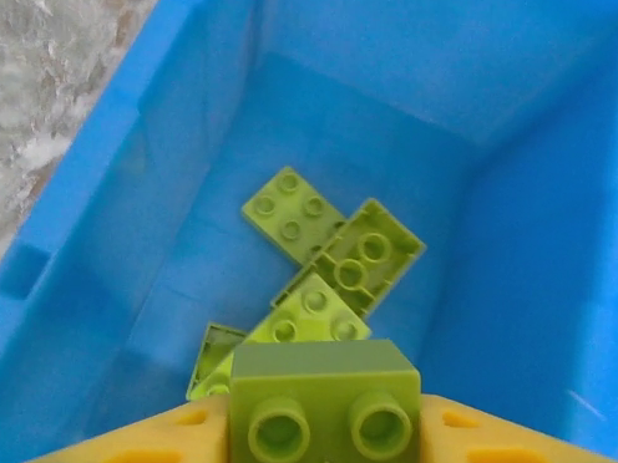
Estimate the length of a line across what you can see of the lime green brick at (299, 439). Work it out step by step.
Actual span ≈ 3.1 cm
Endpoints: (228, 439), (419, 439)
Span in pixels = 419 - 228 = 191 px
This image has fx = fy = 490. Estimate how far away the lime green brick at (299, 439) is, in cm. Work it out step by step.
Depth = focal length * actual span / span in pixels = 490 * 3.1 / 191 = 8.0 cm
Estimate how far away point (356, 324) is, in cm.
18.6
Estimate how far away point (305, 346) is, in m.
0.091
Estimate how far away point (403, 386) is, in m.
0.079
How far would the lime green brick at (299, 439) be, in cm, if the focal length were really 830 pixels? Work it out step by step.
Depth = focal length * actual span / span in pixels = 830 * 3.1 / 191 = 13.5 cm
